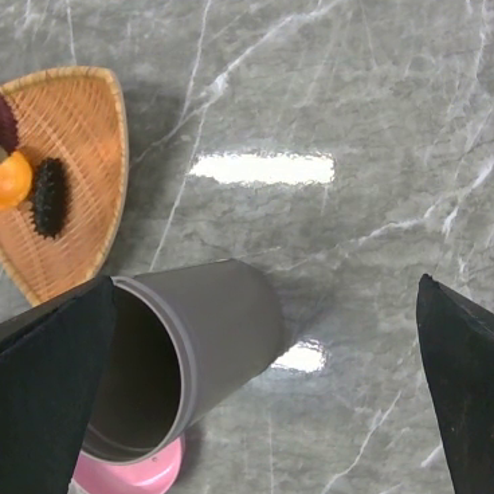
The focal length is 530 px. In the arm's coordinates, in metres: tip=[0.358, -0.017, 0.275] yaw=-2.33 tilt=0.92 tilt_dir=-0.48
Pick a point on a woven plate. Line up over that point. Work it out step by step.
Woven plate: pixel (70, 109)
Spot straight below the gripper: (399, 246)
Gap right in the image: about -0.285 m
Gap up in the image: about 0.119 m
Image right, in the arm's axes = (cos(yaw), sin(yaw)) = (cos(-2.33), sin(-2.33)) = (-0.688, -0.725)
Image up, in the arm's axes = (-sin(yaw), cos(yaw)) = (0.725, -0.688)
Move = gap right * image right + gap up * image up = -0.285 * (-0.688, -0.725) + 0.119 * (0.725, -0.688) = (0.282, 0.125) m
New position = tip + move = (0.358, -0.017) + (0.282, 0.125) = (0.640, 0.108) m
Length of the move = sqrt(0.282^2 + 0.125^2) = 0.308 m
Lined up to begin with (within 0.02 m)? 0.308 >= 0.02, so no
